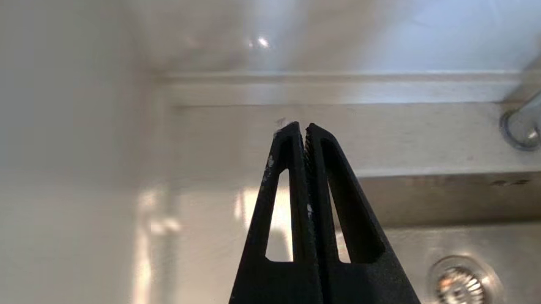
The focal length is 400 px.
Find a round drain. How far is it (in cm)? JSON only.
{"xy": [466, 290], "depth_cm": 62.4}
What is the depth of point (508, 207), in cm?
60.5
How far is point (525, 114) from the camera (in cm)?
46.7
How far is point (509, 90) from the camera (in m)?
0.50
